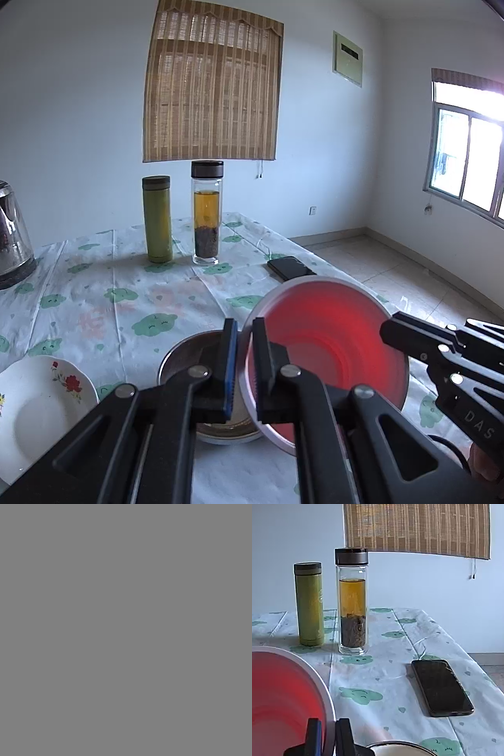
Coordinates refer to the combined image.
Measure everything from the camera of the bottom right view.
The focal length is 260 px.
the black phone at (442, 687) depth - 42.0cm
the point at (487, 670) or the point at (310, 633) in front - the point at (310, 633)
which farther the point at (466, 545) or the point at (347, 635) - the point at (466, 545)
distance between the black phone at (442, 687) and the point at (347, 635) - 22.2cm
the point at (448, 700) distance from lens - 38.5cm
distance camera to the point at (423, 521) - 182.0cm
